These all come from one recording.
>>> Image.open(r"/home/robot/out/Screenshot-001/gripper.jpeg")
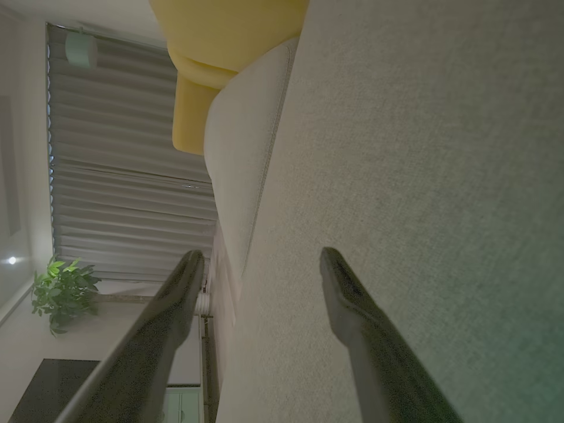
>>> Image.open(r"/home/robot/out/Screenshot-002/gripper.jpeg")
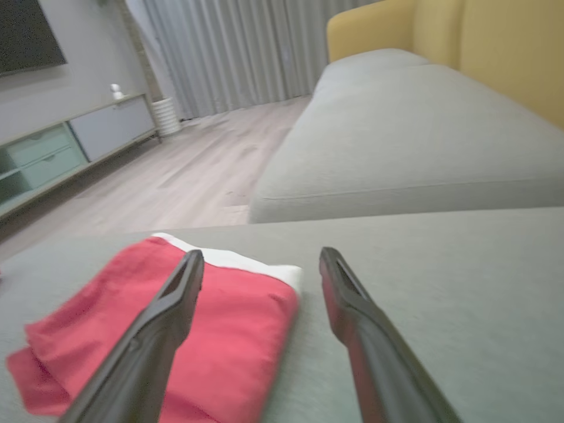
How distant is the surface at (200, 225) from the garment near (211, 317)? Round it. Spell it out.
one hundred eight centimetres
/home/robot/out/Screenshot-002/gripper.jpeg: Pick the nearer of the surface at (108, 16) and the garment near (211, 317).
the garment near (211, 317)
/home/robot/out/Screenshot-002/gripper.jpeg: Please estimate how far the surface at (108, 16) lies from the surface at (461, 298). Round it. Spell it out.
three hundred seventy-nine centimetres
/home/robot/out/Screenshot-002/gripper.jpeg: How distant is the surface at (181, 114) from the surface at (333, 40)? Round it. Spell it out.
two hundred twenty-five centimetres
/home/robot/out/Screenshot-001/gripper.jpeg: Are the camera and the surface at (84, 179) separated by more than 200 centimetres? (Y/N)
Y
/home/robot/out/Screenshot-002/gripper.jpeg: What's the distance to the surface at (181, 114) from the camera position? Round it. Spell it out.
three hundred ninety-one centimetres
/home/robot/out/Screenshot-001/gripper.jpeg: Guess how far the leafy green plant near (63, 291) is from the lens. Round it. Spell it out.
two hundred eighty-seven centimetres
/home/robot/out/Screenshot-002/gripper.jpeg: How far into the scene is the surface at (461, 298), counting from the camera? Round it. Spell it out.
twenty centimetres
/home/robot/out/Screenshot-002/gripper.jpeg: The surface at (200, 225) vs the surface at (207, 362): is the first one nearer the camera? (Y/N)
N
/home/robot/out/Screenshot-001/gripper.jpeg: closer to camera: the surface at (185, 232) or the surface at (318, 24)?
the surface at (318, 24)
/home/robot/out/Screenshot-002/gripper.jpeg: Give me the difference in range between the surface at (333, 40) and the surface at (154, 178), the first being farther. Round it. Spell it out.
fifty-eight centimetres
